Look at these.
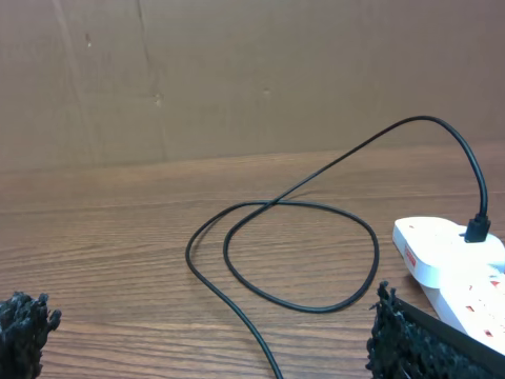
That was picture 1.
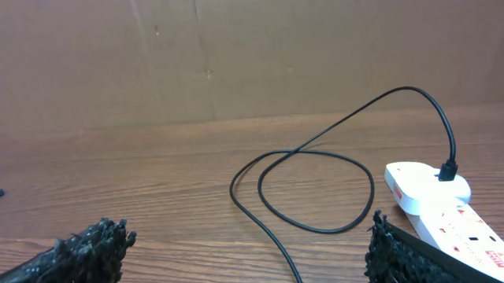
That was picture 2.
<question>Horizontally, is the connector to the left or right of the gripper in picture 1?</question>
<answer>right</answer>
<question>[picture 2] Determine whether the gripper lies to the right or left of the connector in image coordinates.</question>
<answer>left</answer>
